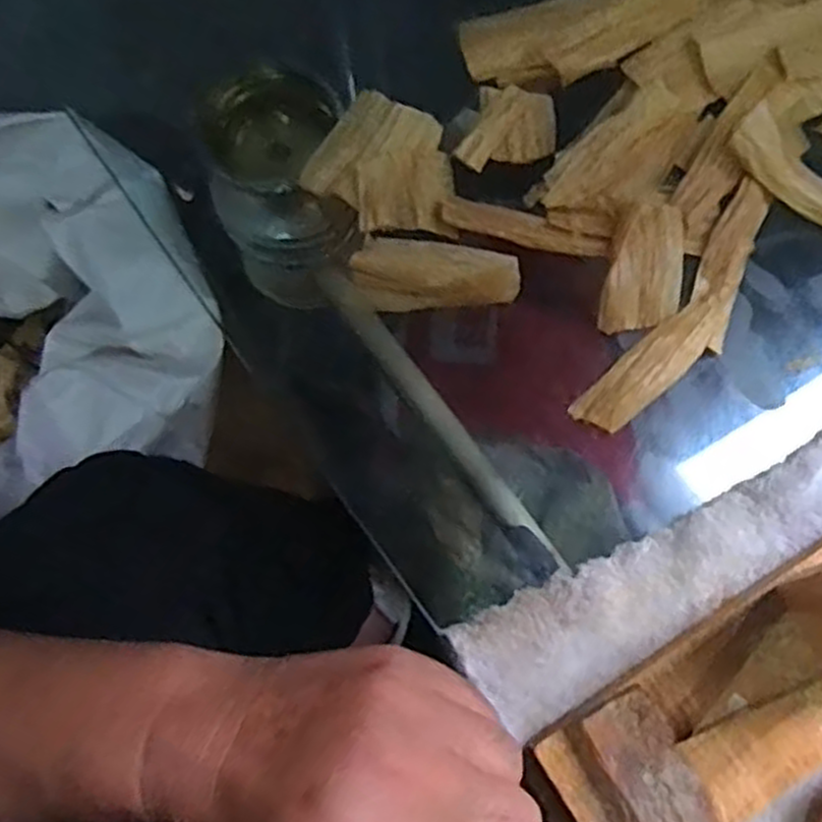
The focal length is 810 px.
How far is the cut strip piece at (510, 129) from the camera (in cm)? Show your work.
Opposite edges: (452, 151), (554, 151)
Real size ≈ 4.7 cm
Apparent size = 554 − 452 = 102 px
Distance = focal length × real size ÷ apparent size = 810 × 4.7 ÷ 102 = 37.3 cm
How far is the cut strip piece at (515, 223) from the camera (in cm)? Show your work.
Opposite edges: (441, 206), (608, 253)
Real size ≈ 7.7 cm
Apparent size = √((608 − 441)² + (253 − 206)²) = 173 px
Distance = focal length × real size ÷ apparent size = 810 × 7.7 ÷ 173 = 36.1 cm
